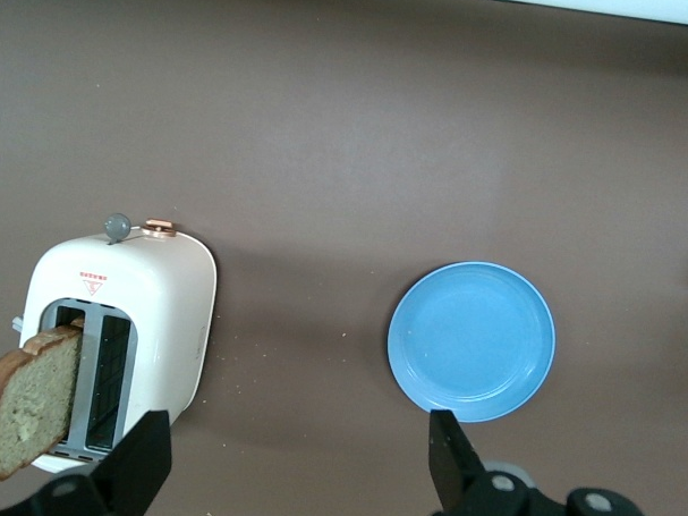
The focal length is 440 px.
1. Could you tell me how far to the left or right the bread slice is from the fingers?
Options: left 22.8 centimetres | right 22.8 centimetres
left 22.8 centimetres
2. How far forward, along the gripper's axis, is the bread slice from the tips of the jaws?
Options: 17.0 centimetres | 78.1 centimetres | 8.0 centimetres | 36.5 centimetres
17.0 centimetres
3. Is the toaster beyond where the jaws end up after a 10 centimetres advance along their pointing direction?
Options: Yes | No
Yes
4. How far in front of the tool tip does the blue plate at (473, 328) sit along the gripper's axis, ignoring sideways offset?
Options: 36.9 centimetres | 56.8 centimetres
36.9 centimetres
5. How far above or below the gripper's pointing line is the toaster in the wrist camera image?
Up 1.8 centimetres.
6. how far is the blue plate off the gripper centerline, left or right?
Options: right 18.6 centimetres | left 18.6 centimetres
right 18.6 centimetres
7. Relative to where the hand is now, is the toaster left or right?
Options: right | left
left
